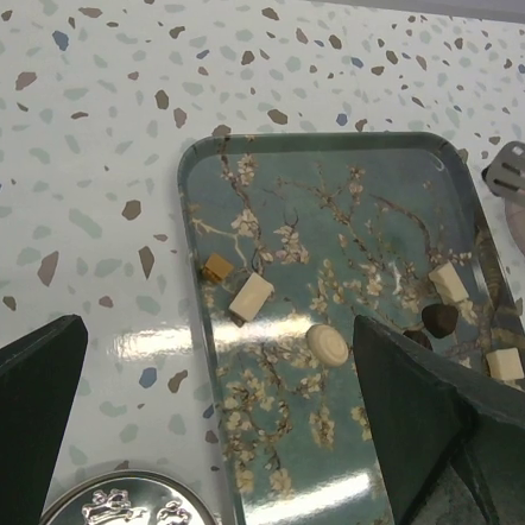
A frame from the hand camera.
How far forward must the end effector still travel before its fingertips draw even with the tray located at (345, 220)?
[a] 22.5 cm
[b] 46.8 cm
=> [a] 22.5 cm
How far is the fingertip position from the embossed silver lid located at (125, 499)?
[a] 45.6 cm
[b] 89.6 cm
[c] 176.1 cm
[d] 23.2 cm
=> [d] 23.2 cm
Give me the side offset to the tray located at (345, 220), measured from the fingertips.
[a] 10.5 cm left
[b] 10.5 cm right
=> [b] 10.5 cm right
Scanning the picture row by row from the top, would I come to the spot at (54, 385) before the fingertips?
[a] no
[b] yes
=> [a] no
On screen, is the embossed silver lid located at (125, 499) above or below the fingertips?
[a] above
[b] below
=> [b] below
